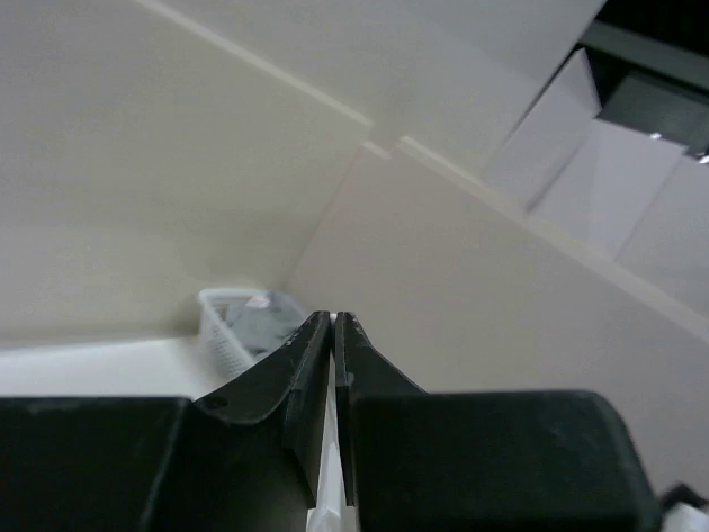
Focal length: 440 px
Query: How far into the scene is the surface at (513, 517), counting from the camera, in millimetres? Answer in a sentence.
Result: I'd say 28 millimeters.
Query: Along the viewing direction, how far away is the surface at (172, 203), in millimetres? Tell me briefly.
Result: About 712 millimeters.
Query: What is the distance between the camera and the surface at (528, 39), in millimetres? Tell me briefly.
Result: 1071 millimeters, roughly.
